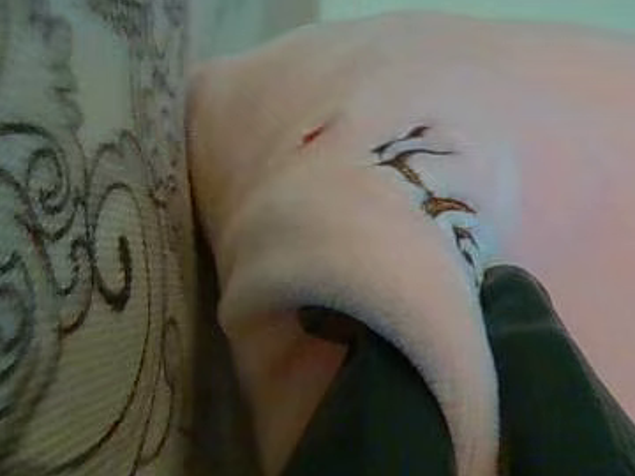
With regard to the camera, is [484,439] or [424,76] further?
[424,76]

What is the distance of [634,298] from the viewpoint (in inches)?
4.75

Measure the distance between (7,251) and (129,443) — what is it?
0.047 meters

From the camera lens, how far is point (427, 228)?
0.260 ft

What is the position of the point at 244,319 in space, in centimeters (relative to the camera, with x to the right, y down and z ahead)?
(-0.9, 1.1, 9.4)

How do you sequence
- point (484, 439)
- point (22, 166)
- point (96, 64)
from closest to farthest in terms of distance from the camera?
point (484, 439), point (22, 166), point (96, 64)

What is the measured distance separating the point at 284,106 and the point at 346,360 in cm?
9.1

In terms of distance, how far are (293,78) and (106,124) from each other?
0.047m

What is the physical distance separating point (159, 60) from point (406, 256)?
0.118m

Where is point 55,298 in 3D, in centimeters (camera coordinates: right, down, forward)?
(-3.5, 0.8, 10.4)

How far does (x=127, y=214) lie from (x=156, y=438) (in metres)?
0.042

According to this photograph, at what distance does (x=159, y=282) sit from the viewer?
150 millimetres

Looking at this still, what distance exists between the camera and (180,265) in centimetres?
16.8

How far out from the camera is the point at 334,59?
16.2cm

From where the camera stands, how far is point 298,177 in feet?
0.327

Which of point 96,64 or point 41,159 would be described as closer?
point 41,159

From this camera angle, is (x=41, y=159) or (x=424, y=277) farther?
(x=41, y=159)

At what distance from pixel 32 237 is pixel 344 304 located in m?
0.048

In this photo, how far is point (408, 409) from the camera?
0.207 feet

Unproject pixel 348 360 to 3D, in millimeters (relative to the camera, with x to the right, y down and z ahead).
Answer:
(3, 12, 71)

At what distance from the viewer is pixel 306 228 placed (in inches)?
3.32

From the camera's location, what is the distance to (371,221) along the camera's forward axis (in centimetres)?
8.0

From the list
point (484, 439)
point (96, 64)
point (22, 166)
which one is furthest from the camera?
point (96, 64)
